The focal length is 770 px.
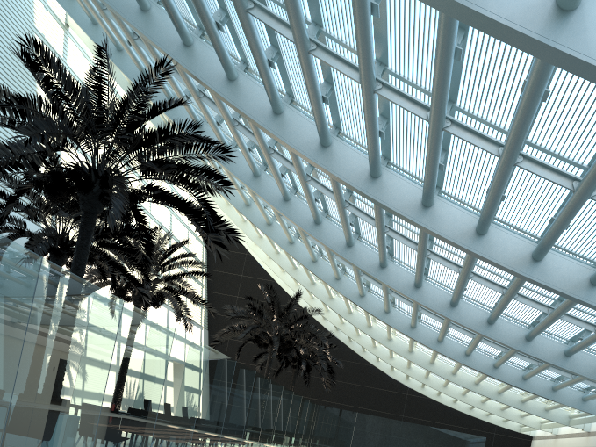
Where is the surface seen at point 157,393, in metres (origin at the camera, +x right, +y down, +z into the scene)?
(-2.74, 3.26, 14.66)

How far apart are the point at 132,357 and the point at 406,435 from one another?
95.7 ft

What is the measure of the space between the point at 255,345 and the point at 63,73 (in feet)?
104

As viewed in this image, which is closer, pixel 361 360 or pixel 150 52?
pixel 150 52

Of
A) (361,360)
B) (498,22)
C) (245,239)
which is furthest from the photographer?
(361,360)

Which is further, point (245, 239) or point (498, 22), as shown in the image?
point (245, 239)

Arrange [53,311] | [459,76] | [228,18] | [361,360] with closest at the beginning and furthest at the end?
[459,76]
[53,311]
[228,18]
[361,360]

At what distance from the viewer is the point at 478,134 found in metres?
9.45

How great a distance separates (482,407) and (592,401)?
12.3 metres

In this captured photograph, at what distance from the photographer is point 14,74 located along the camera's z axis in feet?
78.9

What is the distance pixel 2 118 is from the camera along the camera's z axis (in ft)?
46.7

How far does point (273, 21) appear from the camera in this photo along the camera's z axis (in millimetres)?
10208

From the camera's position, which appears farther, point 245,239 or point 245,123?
point 245,239

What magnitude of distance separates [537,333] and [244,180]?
7.92 meters

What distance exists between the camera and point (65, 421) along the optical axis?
10.9 meters

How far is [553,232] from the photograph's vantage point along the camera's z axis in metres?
10.4

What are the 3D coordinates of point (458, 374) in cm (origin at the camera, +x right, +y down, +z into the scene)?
(626, 577, 2914)

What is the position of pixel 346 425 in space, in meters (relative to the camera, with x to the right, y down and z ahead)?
(2.56, 10.74, 40.13)

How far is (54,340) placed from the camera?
10.4 metres

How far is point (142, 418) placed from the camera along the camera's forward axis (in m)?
14.0

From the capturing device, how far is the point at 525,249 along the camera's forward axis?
1192cm

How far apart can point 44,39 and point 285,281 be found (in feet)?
51.2

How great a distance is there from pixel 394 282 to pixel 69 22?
16223 mm
